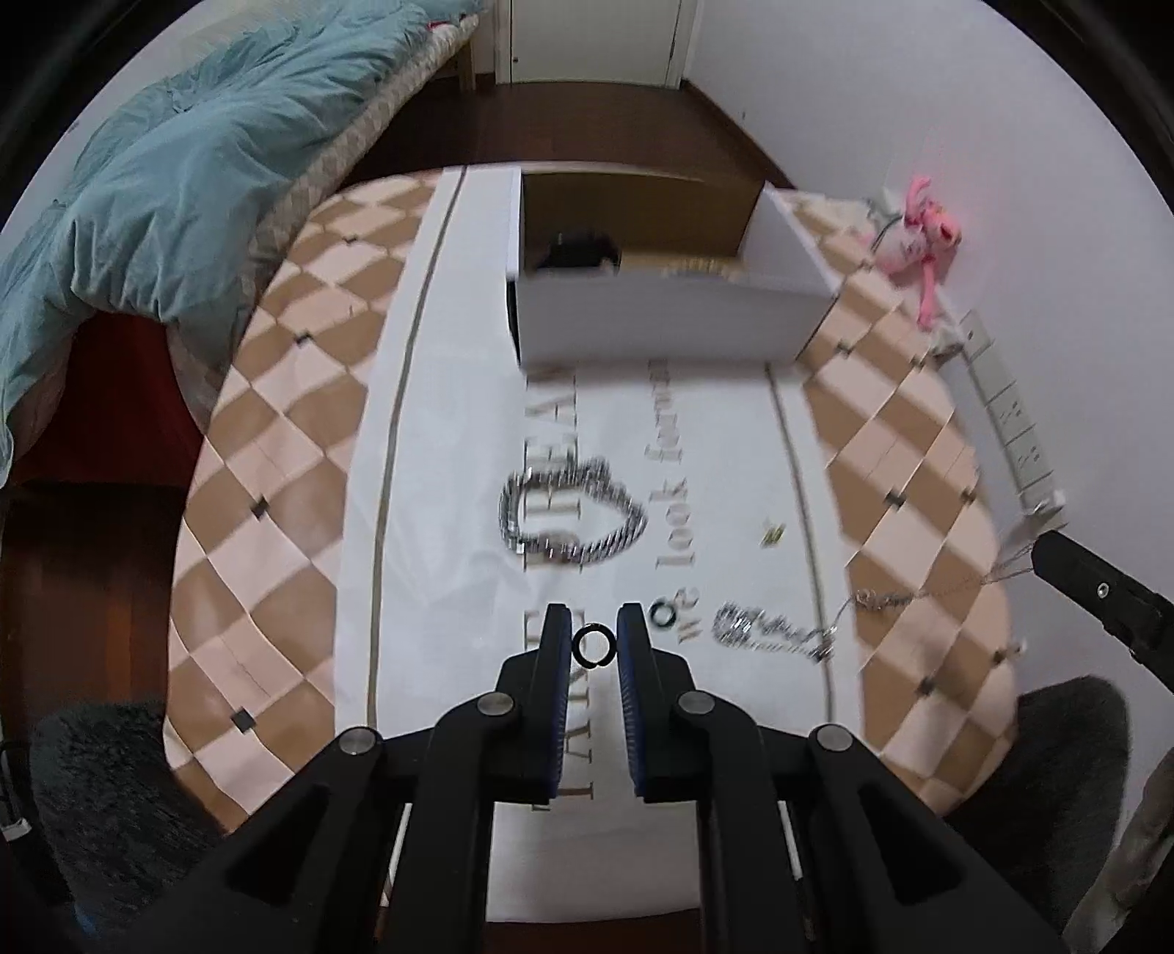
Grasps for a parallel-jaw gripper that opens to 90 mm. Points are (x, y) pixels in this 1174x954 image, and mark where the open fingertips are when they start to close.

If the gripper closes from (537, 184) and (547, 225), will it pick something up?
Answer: No

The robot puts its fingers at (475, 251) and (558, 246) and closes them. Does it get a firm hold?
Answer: Yes

